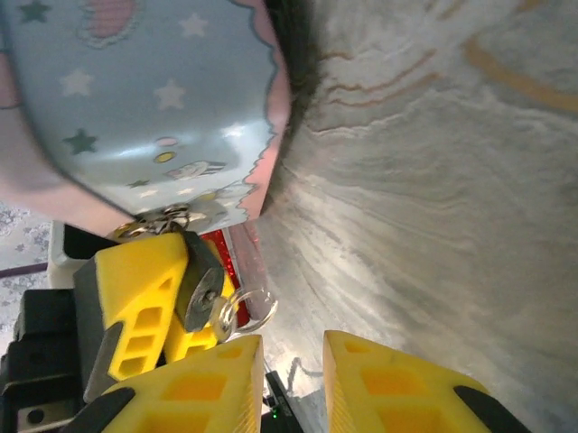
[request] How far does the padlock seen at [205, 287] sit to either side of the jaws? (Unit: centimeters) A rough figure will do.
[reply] Left 3 centimeters.
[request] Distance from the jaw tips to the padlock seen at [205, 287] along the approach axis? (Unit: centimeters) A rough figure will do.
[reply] 4 centimeters.
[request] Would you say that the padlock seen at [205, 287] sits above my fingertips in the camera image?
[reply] Yes.
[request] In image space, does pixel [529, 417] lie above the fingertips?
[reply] No.
